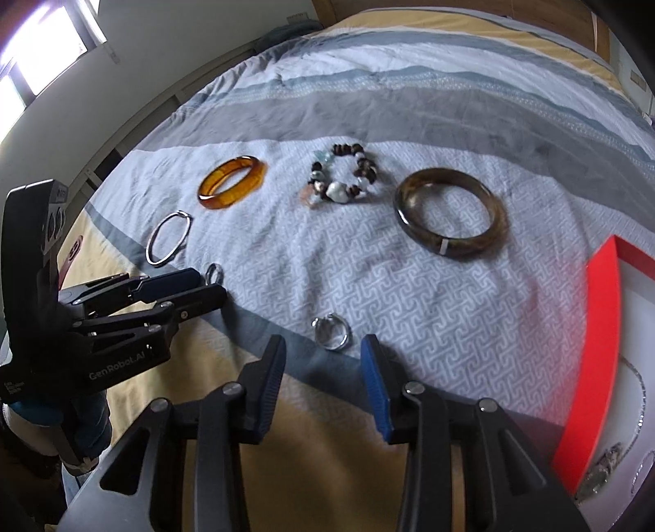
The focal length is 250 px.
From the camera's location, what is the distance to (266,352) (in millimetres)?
103

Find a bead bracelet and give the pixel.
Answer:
[342, 175]

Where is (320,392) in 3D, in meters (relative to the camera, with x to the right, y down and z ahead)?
(-0.002, 0.059, 0.117)

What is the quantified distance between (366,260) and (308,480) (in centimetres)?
12.6

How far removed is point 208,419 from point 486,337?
4.89 inches

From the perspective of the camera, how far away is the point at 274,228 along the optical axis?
0.595 feet

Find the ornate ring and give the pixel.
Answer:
(331,332)

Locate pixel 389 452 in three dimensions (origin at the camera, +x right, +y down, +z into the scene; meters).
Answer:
(0.030, 0.081, 0.091)

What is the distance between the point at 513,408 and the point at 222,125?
49.8cm

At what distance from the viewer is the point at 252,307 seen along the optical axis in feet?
0.505

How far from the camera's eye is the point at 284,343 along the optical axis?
11.9cm

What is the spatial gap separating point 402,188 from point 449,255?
0.190 feet

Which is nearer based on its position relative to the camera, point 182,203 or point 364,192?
point 364,192

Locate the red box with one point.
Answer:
(590, 368)

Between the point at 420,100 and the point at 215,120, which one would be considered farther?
the point at 215,120

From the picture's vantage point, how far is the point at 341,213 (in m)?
0.168

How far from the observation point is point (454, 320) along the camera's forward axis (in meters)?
0.113

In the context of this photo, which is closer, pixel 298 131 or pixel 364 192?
pixel 364 192

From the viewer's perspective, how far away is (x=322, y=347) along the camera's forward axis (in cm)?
12.8

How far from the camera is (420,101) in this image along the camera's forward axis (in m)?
0.225
